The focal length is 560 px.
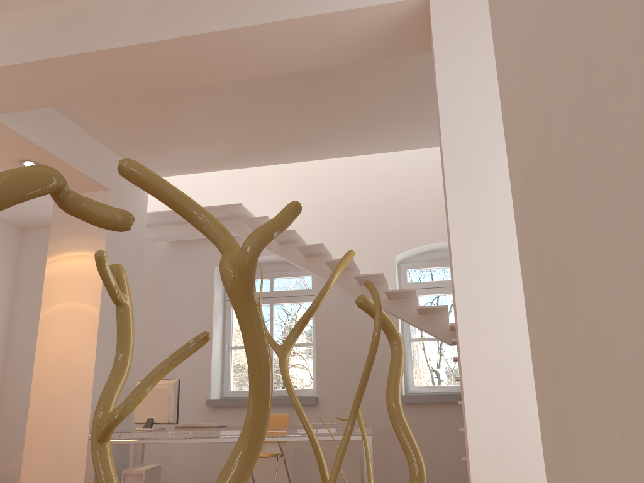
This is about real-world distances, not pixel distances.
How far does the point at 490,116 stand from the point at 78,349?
419 centimetres

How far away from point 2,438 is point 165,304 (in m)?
2.69

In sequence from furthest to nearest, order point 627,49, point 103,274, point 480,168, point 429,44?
1. point 429,44
2. point 480,168
3. point 103,274
4. point 627,49

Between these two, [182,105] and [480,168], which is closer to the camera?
[480,168]

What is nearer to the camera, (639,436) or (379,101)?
(639,436)

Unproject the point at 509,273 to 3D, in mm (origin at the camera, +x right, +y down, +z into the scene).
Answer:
(829, 144, 2472)

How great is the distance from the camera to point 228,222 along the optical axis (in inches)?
256

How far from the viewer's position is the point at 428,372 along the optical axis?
823 centimetres

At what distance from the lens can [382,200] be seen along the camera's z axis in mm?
6879

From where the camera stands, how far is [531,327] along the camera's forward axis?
40cm

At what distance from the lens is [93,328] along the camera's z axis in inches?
201

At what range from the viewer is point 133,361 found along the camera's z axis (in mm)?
5630

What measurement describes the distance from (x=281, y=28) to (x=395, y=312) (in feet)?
11.2

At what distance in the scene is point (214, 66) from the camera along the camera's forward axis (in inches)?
138

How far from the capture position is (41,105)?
3.92 metres

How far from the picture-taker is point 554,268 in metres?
0.30

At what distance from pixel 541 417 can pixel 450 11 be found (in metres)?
2.87

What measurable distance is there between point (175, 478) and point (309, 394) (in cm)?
183

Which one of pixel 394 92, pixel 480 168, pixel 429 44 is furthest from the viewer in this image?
pixel 394 92

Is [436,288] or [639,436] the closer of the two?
[639,436]

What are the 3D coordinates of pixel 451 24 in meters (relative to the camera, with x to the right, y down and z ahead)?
(0.67, -1.11, 2.87)

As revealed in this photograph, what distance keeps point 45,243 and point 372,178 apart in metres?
4.63

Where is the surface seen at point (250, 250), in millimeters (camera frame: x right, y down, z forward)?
(-41, 5, 318)
